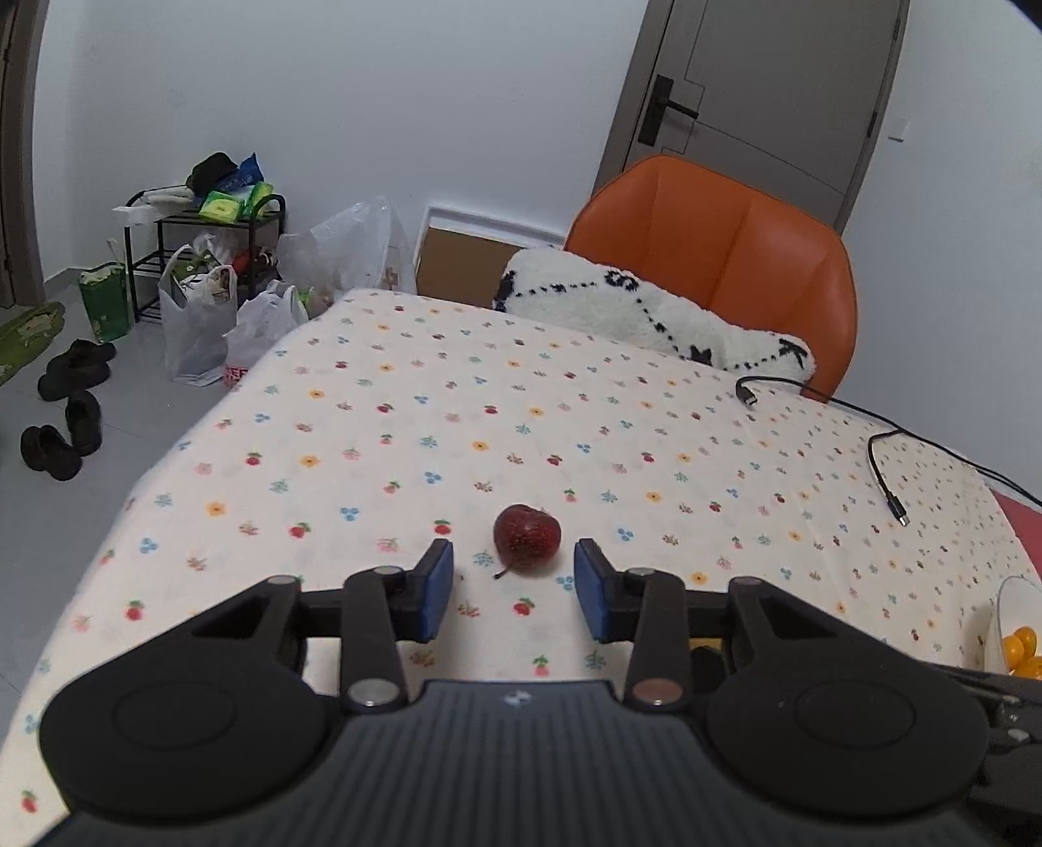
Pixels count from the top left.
1. So the gripper opens to 0.013 metres. Is the red fruit @ (526, 536) narrow enough for it?
no
2. Direction in the image for moving the white fluffy cushion @ (551, 287) to the red fruit @ (526, 536)? Answer up or down.
down
3. Imagine the robot picked up the white fluffy cushion @ (551, 287) and placed it at the red fruit @ (526, 536). Would it have moved the object closer to the camera or farther from the camera?
closer
